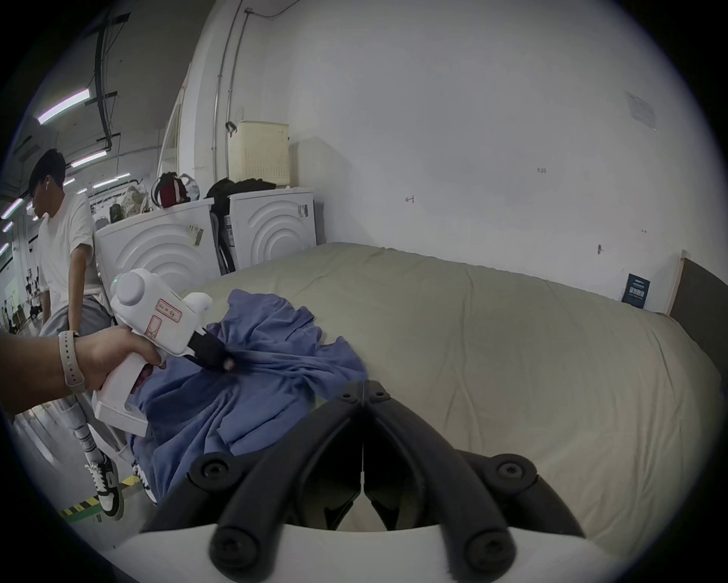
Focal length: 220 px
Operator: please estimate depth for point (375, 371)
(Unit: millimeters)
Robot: 324mm
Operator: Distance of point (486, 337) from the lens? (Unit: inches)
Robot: 15.2in
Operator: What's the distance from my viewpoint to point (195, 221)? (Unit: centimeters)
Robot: 70.9cm
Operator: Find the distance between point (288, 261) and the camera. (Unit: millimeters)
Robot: 894mm
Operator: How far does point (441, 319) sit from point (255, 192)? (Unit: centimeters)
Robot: 101.5cm
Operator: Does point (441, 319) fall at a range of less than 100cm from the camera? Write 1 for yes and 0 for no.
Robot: 1
